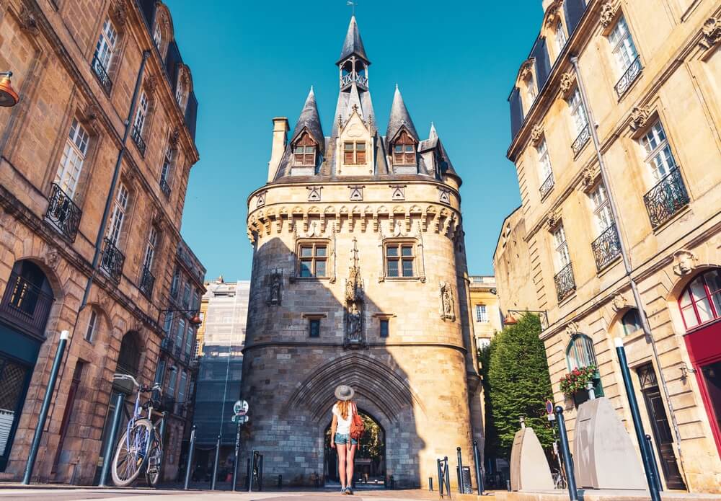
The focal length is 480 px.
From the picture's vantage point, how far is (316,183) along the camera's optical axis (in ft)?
63.0

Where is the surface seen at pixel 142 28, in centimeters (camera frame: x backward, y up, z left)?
(-1170, 539, 530)

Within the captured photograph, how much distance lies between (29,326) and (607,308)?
10740mm

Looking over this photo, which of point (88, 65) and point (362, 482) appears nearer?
point (88, 65)

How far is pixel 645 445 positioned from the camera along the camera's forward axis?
13.2 ft

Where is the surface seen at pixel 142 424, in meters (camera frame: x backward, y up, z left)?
(-7.58, -2.74, 3.43)

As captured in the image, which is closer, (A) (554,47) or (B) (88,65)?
(B) (88,65)

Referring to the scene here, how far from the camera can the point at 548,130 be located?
517 inches

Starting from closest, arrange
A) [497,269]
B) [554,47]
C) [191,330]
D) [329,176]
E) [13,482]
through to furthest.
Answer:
1. [13,482]
2. [554,47]
3. [329,176]
4. [191,330]
5. [497,269]

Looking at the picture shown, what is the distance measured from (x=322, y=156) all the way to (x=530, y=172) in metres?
10.1

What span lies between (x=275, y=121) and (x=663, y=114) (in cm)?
1784

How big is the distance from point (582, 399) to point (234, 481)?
24.8 ft

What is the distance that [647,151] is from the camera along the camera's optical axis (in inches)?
368

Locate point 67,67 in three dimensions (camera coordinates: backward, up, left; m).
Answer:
(-8.74, 3.32, 5.32)

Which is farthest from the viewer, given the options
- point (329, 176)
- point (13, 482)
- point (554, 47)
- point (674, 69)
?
point (329, 176)

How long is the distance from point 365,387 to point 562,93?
35.8ft

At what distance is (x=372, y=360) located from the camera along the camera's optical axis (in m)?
16.7

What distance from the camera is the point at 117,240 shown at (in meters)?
11.2

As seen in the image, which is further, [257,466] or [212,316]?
[212,316]

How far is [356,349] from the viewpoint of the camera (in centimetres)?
1688

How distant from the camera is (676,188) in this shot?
8.22m

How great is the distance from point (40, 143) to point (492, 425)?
60.1 feet

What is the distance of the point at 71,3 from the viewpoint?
8.89 m
